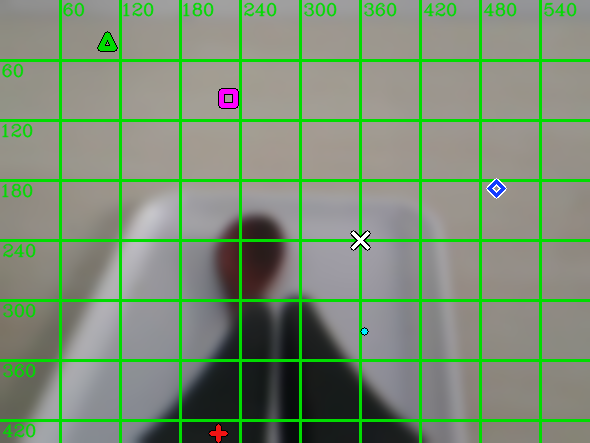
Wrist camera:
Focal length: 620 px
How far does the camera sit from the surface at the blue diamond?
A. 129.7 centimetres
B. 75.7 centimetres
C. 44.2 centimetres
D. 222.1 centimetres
C
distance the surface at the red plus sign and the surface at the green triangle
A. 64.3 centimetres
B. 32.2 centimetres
A
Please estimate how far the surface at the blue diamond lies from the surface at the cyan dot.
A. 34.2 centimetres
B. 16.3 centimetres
B
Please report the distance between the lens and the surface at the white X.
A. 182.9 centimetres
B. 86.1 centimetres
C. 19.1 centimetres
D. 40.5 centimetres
D
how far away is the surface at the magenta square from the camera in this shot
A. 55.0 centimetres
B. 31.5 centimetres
A
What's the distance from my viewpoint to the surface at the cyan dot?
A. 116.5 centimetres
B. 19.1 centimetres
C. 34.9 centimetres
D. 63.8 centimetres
C
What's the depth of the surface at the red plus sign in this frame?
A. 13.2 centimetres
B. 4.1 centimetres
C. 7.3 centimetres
C
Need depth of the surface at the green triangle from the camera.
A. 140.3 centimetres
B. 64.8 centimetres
B
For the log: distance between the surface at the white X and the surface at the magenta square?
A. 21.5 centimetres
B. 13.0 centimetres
A
